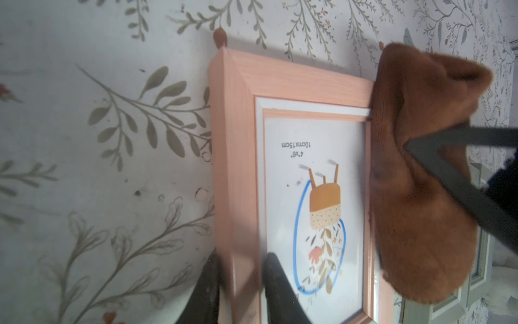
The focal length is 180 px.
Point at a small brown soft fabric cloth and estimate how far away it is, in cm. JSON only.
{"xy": [429, 88], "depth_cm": 9.8}
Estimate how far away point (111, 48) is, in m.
0.07
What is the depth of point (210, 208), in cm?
9.2
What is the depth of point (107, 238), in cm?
7.3
